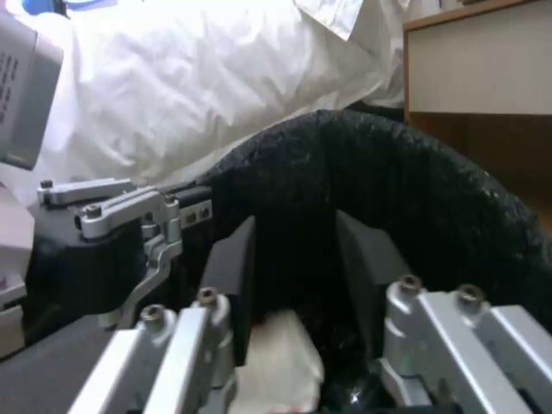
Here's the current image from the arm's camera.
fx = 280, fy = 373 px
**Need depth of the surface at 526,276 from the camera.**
17.3 centimeters.

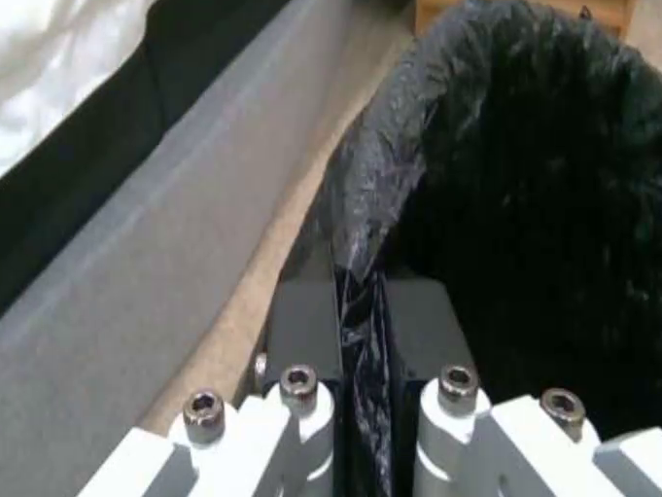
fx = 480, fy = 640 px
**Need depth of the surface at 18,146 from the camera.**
30.3 centimeters.

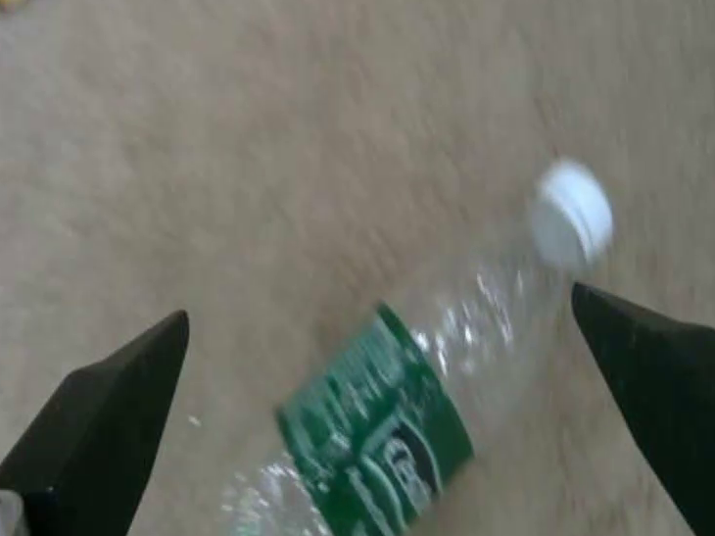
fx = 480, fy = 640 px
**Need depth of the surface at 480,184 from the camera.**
24.0 centimeters.

